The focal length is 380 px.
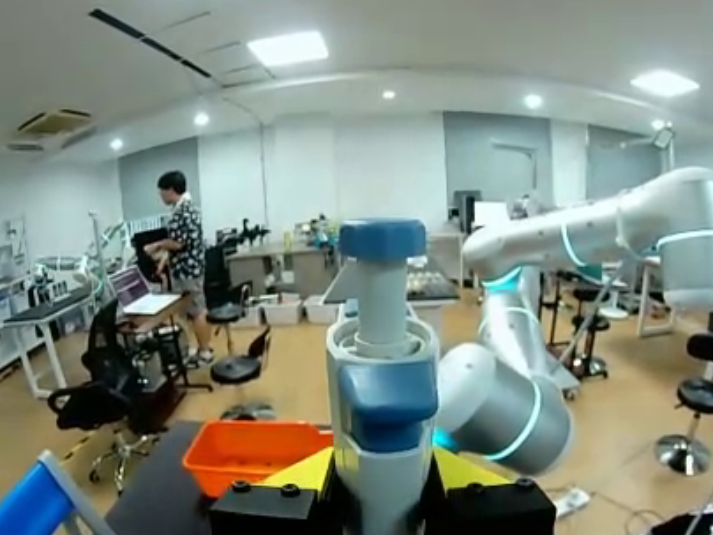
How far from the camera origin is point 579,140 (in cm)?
497.6

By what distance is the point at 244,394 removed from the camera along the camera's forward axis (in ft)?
8.102

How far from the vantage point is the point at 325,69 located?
11.421 ft

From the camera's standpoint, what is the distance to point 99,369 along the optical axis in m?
1.411

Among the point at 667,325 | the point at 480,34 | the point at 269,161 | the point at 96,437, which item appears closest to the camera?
the point at 96,437

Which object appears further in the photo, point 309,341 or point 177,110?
point 177,110

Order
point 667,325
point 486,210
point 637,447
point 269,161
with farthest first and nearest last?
point 269,161
point 486,210
point 667,325
point 637,447

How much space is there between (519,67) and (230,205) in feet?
14.377

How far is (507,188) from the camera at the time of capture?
5199 mm

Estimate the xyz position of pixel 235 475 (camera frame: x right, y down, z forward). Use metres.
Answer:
(-0.213, 0.348, 0.544)

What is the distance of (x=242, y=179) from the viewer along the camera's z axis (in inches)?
214.06

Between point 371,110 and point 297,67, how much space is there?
5.904 ft

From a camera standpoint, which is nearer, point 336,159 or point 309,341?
point 309,341

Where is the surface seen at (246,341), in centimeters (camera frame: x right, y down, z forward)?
(-107.4, 69.9, 347.2)

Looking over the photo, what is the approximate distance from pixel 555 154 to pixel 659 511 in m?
5.265

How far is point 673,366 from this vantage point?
220.3 cm

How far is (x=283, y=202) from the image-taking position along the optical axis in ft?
17.034

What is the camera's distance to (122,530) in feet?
1.491

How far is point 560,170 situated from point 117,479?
629.9 cm

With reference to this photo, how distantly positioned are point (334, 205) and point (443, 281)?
11.272 feet

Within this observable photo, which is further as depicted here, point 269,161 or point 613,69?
point 269,161

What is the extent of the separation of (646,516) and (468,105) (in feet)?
16.123

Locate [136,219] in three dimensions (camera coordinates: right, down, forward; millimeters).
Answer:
(-3781, -914, 5647)
